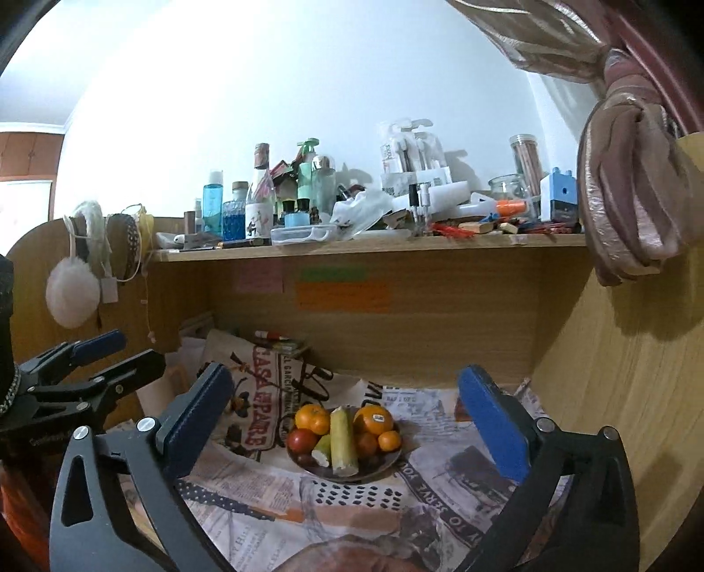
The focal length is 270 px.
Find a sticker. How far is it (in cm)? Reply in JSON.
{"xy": [370, 296], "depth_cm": 54.8}
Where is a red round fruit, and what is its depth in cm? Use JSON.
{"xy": [302, 441], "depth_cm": 37.4}
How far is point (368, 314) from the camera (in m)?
0.56
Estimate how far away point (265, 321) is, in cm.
63.0
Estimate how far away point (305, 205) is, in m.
0.43
